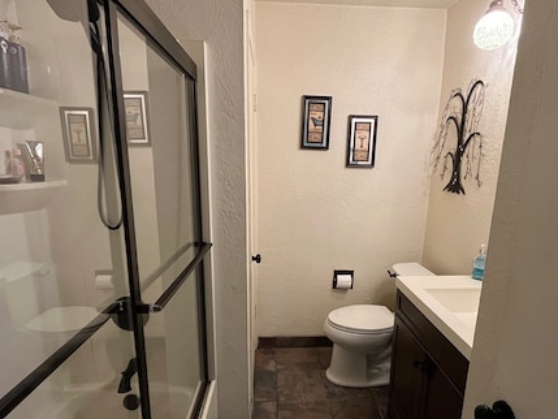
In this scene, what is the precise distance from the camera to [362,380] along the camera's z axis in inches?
84.3

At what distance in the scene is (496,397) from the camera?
69 centimetres

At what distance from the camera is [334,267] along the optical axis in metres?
2.57

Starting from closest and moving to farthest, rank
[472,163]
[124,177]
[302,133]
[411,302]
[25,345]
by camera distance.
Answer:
1. [124,177]
2. [25,345]
3. [411,302]
4. [472,163]
5. [302,133]

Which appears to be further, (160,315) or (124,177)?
(160,315)

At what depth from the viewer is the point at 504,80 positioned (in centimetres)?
167

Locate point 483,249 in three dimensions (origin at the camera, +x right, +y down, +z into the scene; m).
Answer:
(1.09, 0.22, 1.74)

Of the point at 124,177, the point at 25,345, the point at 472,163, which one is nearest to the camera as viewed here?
the point at 124,177

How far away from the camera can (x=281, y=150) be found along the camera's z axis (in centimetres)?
244

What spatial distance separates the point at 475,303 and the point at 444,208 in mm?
844

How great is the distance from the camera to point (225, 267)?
161 centimetres

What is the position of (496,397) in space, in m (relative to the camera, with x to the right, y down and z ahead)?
(0.48, 0.42, 0.69)

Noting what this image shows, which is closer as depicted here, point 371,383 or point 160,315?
point 160,315

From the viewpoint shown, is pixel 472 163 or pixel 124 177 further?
pixel 472 163

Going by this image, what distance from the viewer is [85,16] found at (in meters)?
0.90

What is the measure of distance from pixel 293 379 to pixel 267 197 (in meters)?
1.30

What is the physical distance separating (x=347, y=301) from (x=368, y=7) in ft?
6.82

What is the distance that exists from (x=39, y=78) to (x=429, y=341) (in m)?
1.79

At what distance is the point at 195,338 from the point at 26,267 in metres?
0.74

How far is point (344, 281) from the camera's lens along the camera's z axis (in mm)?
2549

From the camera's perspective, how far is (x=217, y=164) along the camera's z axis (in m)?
1.54

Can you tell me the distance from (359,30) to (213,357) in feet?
7.29

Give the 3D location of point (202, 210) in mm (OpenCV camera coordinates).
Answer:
(-343, 12, 1557)
